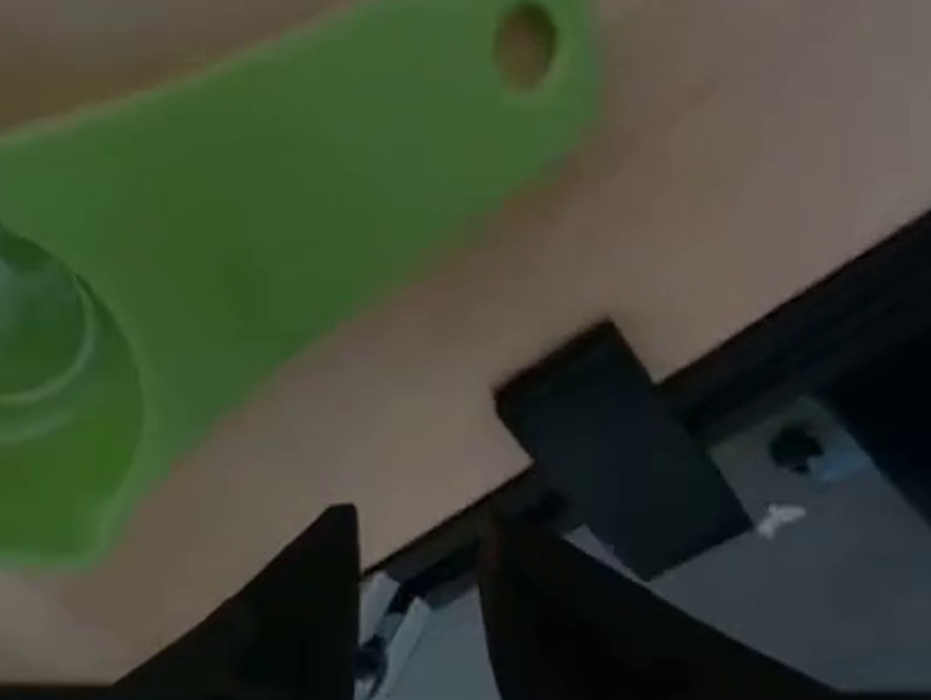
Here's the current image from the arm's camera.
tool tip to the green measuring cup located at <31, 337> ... 7.7 centimetres
